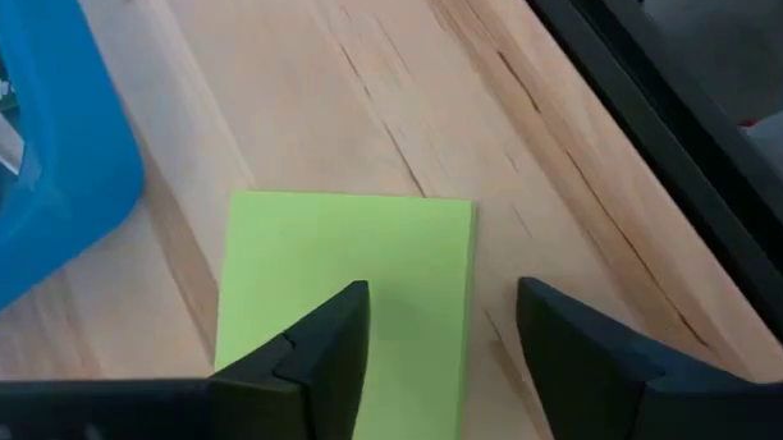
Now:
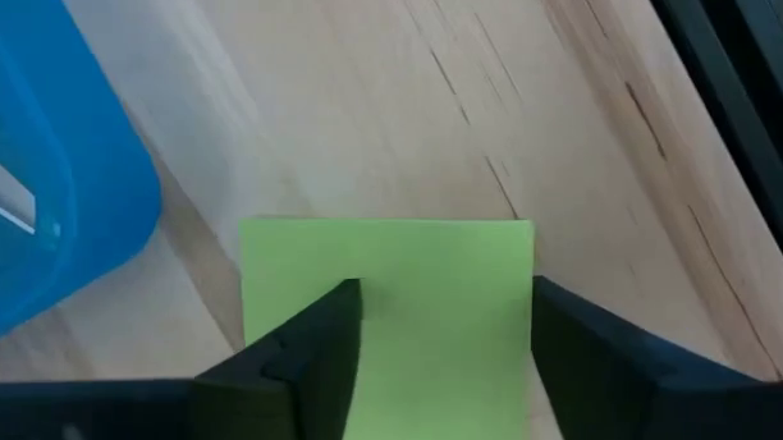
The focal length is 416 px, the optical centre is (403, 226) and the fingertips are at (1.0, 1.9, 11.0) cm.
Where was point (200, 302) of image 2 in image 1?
[174, 286]
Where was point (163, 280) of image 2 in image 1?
[142, 262]
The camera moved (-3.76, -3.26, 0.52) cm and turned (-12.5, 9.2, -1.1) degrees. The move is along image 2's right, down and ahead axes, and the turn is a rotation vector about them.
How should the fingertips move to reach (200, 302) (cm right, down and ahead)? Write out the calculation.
In image 1: (174, 286)
Lens distortion: small
Corrected for the turn = (174, 286) rotated by (12.5, -9.2, 1.1) degrees = (79, 191)
Disparity in x = 79 − 200 = -121 px
Pixels from centre = 79 − 403 = -324 px
Depth = (focal length × move right − pixels from centre × move ahead) / disparity = (416 × (-3.76) − (-324) × 0.52) / (-121) = (-1564.16 − (-168.48)) / (-121) = -1395.68 / (-121) = 11.5 cm
Right of the camera = (x − centre x) × depth / focal length = (200 − 403) × 11.5 / 416 = -5.6 cm
Down from the camera = (y − centre y) × depth / focal length = (302 − 226) × 11.5 / 416 = 2.1 cm
Offset = (right, down, depth) − fingertips = (-5.6, 2.1, 11.5) − (1.0, 1.9, 11.0) = (-6.6, 0.2, 0.5) cm
Between the fingers? no
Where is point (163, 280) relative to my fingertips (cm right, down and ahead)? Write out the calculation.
In image 1: (142, 262)
Lens distortion: small
Corrected for the turn = (142, 262) rotated by (12.5, -9.2, 1.1) degrees = (35, 163)
Disparity in x = 35 − 163 = -128 px
Pixels from centre = 35 − 403 = -368 px
Depth = (focal length × move right − pixels from centre × move ahead) / disparity = (416 × (-3.76) − (-368) × 0.52) / (-128) = (-1564.16 − (-191.36)) / (-128) = -1372.8 / (-128) = 10.7 cm
Right of the camera = (x − centre x) × depth / focal length = (163 − 403) × 10.7 / 416 = -6.2 cm
Down from the camera = (y − centre y) × depth / focal length = (280 − 226) × 10.7 / 416 = 1.4 cm
Offset = (right, down, depth) − fingertips = (-6.2, 1.4, 10.7) − (1.0, 1.9, 11.0) = (-7.2, -0.5, -0.3) cm
Between the fingers? no
